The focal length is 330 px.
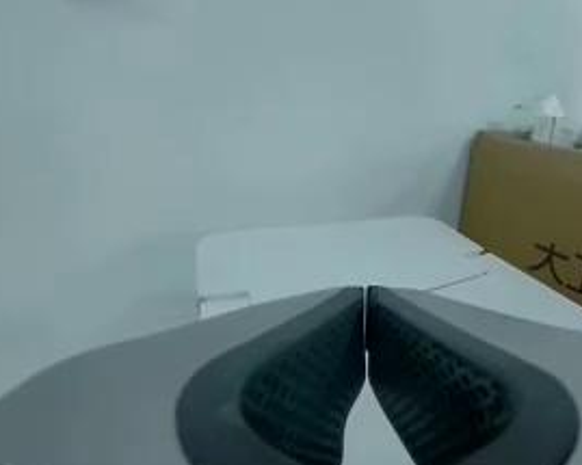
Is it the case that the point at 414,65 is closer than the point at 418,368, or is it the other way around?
the point at 418,368

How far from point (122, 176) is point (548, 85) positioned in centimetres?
114.6

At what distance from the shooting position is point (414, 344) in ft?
0.290

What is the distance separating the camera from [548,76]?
2.389ft

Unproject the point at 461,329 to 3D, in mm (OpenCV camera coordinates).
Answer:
(42, 27, 79)

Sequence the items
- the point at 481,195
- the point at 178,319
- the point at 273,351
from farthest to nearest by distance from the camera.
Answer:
the point at 481,195 → the point at 178,319 → the point at 273,351

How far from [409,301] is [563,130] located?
28.81 inches

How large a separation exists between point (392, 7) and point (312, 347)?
0.653 meters

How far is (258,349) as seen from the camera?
0.275 ft

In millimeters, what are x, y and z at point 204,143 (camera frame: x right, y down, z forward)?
(-145, -139, 530)

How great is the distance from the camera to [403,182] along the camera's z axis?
69.4 cm

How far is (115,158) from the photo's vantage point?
0.498 metres

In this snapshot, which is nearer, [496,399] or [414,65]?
[496,399]

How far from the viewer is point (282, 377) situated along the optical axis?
0.084 metres

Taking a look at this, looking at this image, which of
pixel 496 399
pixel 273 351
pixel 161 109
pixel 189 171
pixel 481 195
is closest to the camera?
pixel 496 399

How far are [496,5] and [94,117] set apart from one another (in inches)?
35.90

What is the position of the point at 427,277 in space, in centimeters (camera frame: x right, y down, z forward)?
(16.8, 6.4, 40.1)

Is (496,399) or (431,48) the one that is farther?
(431,48)

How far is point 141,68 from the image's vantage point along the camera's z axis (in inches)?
17.78

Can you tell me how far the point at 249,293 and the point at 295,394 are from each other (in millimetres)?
281

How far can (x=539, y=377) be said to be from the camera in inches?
2.25

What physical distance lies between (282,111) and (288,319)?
1.653ft

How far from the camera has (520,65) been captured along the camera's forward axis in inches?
26.52
